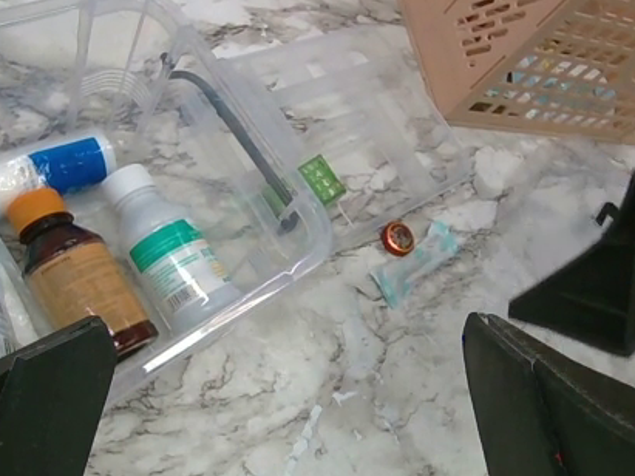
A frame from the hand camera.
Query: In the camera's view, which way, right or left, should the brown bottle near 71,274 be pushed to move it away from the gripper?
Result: left
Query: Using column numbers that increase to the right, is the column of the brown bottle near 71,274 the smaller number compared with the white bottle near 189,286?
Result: yes
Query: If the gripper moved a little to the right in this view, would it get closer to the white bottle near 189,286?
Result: no
